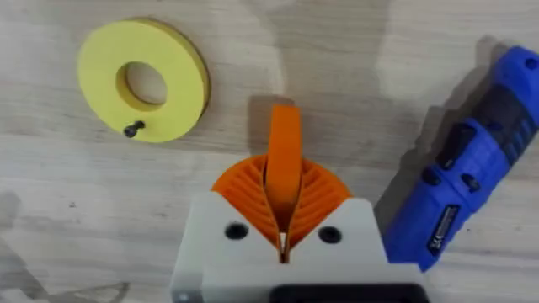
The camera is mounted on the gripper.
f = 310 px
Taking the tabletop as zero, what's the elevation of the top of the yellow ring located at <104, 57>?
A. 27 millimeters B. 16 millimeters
B. 16 millimeters

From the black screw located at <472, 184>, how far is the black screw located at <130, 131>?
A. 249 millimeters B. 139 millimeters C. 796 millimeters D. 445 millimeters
A. 249 millimeters

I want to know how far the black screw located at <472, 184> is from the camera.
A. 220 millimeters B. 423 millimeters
A. 220 millimeters

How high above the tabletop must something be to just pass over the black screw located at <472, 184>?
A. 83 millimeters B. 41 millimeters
B. 41 millimeters

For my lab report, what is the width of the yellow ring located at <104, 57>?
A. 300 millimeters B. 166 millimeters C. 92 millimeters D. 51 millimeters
C. 92 millimeters

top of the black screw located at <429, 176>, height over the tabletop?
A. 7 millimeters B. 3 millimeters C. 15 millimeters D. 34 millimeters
D. 34 millimeters

